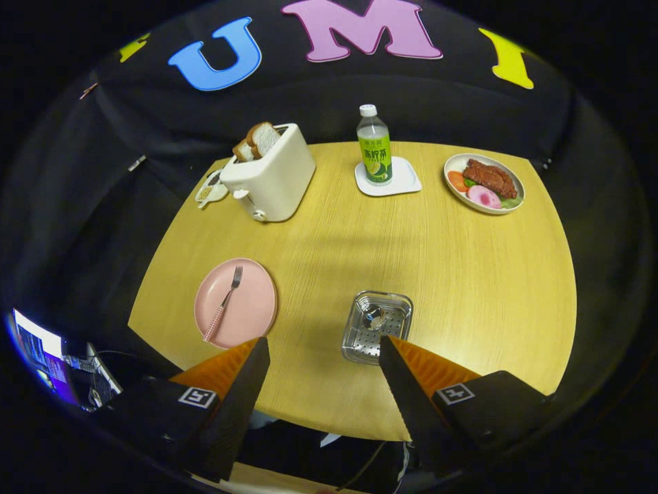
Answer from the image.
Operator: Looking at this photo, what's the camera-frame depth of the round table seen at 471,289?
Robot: Somewhere near 12.2 inches.
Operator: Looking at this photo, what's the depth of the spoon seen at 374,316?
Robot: Somewhere near 11.8 inches.
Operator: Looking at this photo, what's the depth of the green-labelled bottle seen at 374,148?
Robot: Somewhere near 15.1 inches.
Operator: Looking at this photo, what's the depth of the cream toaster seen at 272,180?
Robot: Somewhere near 15.8 inches.
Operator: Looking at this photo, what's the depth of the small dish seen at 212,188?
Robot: Somewhere near 25.7 inches.
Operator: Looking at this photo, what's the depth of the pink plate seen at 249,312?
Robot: Somewhere near 15.2 inches.
